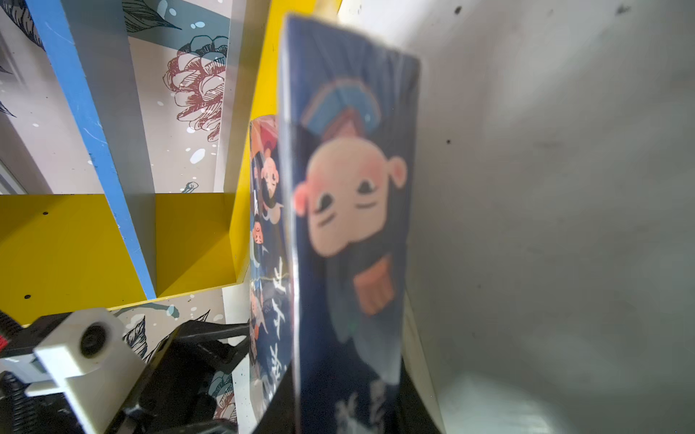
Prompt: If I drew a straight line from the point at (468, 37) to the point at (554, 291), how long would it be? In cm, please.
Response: 8.5

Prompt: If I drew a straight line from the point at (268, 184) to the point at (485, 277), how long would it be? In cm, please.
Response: 11.6

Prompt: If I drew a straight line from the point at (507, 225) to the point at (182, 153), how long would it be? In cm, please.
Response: 79.4

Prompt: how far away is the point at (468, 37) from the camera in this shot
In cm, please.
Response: 8.8

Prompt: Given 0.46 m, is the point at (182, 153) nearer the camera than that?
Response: No.

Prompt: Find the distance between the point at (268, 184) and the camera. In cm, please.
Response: 14.2

